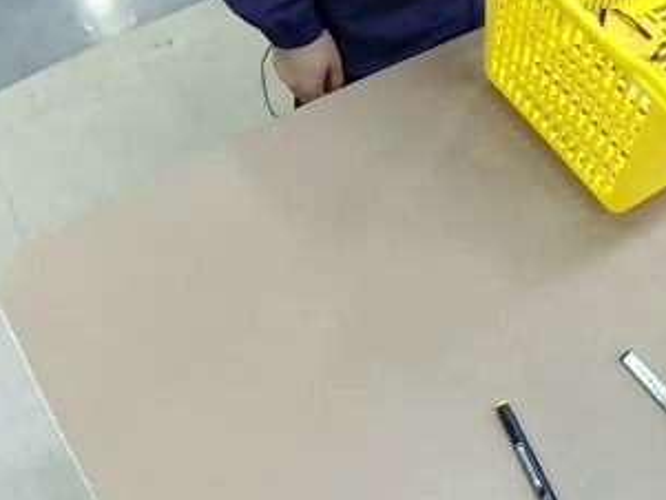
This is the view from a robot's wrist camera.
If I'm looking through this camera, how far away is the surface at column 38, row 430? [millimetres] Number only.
1443

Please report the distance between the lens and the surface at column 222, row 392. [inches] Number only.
22.8

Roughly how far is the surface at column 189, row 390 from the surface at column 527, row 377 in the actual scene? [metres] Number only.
0.254

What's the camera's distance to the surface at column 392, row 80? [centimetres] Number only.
72.5

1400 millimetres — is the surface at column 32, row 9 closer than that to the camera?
nope

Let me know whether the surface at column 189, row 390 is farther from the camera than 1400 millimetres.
nope

